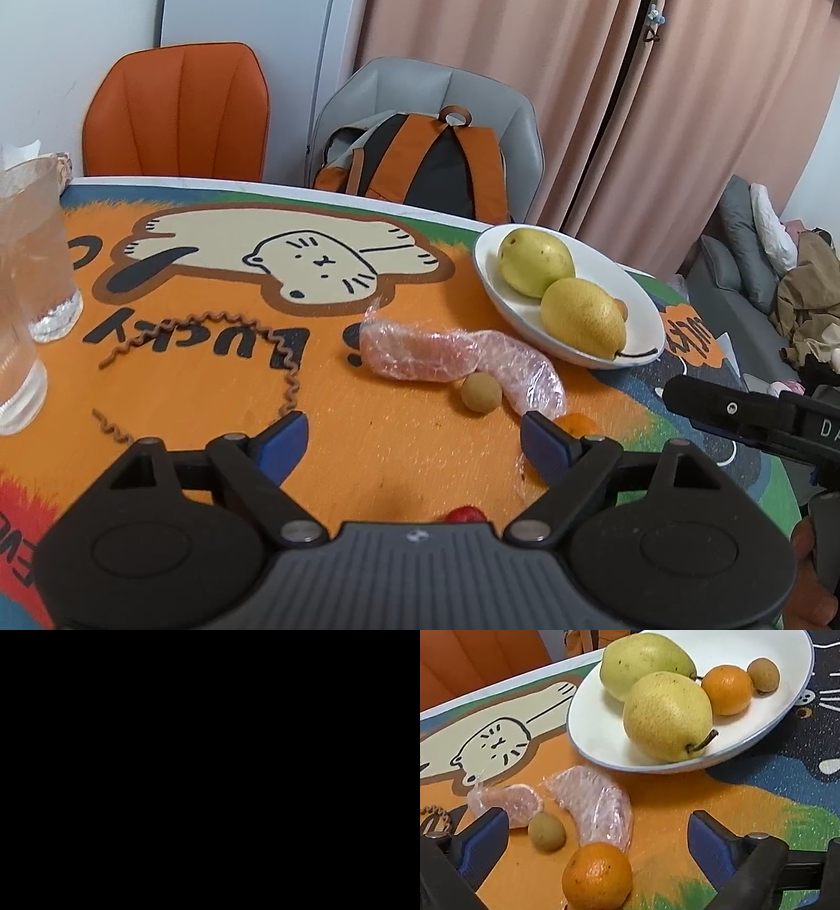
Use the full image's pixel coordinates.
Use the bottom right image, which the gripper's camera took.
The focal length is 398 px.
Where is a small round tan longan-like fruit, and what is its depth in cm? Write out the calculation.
Pixel: (547, 832)
Edges: (537, 814), (556, 851)
Apparent size = √((556 − 537)² + (851 − 814)²) = 42 px
Actual size ≈ 3.1 cm
Depth = focal length × actual size ÷ apparent size = 398 × 3.1 ÷ 42 = 29.4 cm
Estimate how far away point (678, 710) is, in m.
0.241
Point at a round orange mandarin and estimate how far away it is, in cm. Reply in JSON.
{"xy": [596, 874], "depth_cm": 20.6}
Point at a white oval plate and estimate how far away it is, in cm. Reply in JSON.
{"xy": [770, 634], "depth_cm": 30.8}
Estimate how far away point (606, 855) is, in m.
0.213
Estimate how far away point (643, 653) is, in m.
0.312
